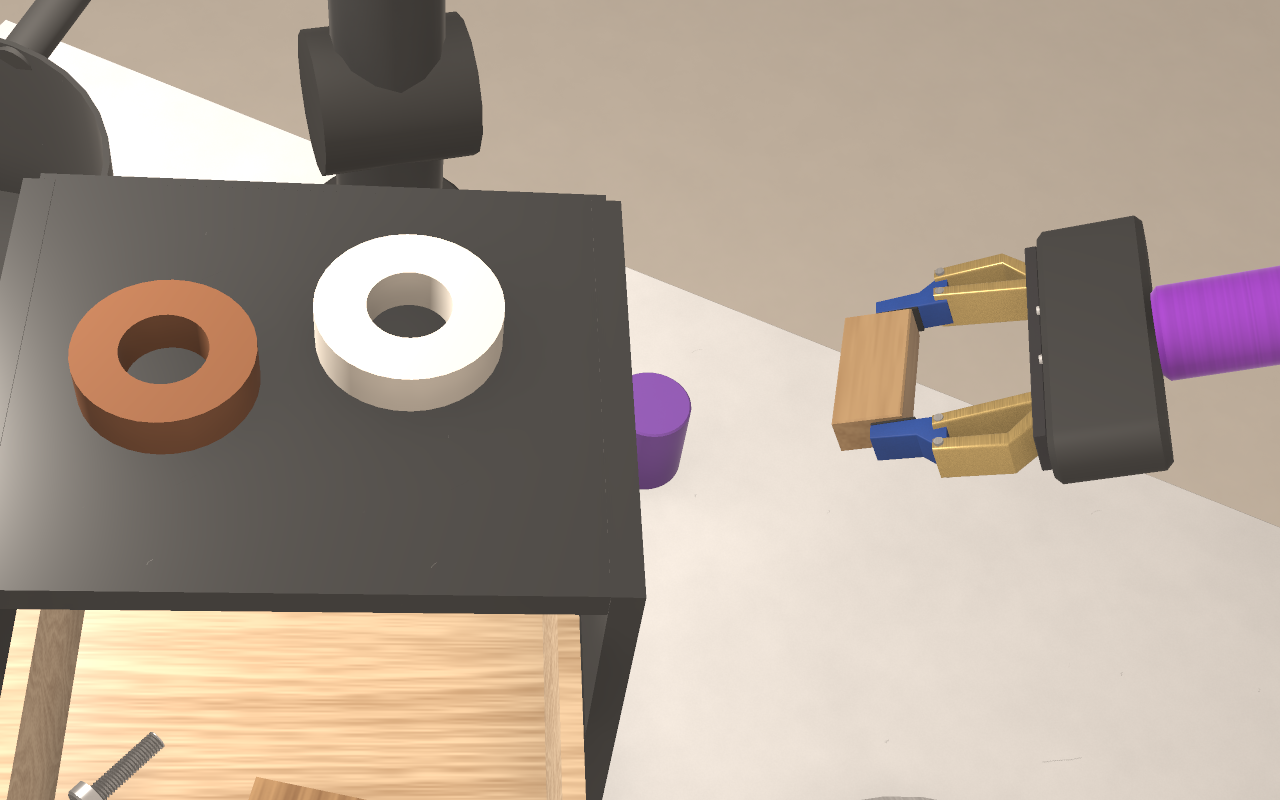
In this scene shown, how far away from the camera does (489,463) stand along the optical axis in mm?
632

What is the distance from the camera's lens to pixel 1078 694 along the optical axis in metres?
0.85

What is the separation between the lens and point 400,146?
0.85 meters

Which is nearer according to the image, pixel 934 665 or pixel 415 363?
pixel 415 363

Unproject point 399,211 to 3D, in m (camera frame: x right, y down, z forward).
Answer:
(-0.097, -0.076, 0.702)

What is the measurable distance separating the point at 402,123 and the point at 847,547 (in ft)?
1.01

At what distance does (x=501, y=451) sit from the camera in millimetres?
636

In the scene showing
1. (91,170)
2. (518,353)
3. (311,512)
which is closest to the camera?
(311,512)

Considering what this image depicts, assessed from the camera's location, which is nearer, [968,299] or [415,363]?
[415,363]

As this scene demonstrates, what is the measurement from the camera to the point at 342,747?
26.26 inches

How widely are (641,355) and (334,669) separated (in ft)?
1.06

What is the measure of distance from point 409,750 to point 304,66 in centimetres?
36.8

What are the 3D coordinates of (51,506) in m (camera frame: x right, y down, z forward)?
(-0.203, 0.037, 0.601)

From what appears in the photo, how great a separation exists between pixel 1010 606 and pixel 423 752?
346 millimetres

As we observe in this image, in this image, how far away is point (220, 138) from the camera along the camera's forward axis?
1.02 metres

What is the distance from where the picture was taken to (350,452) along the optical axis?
628mm

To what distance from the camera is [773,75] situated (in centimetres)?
214.1
